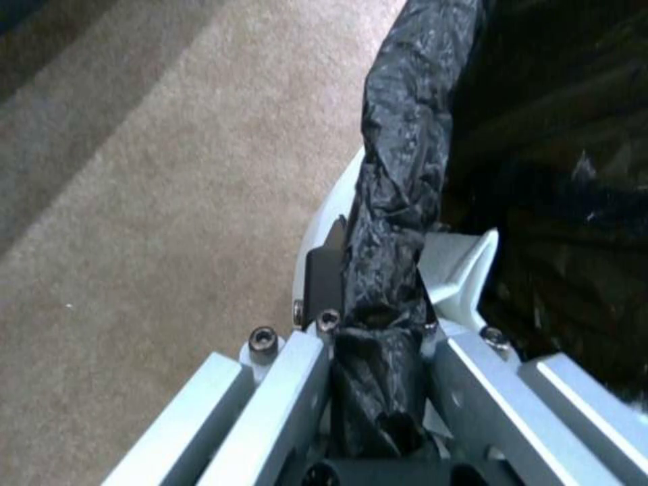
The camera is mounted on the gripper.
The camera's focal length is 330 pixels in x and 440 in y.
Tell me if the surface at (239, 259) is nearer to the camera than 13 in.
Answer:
No.
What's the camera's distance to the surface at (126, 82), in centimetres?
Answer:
About 49.8 cm.
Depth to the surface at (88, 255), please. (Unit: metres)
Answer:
Depth: 0.410 m.
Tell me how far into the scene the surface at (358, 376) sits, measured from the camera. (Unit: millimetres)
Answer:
86 mm.
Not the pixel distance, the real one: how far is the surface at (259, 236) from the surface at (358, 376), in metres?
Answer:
Looks like 0.409 m.
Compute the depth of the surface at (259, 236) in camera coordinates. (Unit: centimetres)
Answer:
Depth: 48.1 cm.
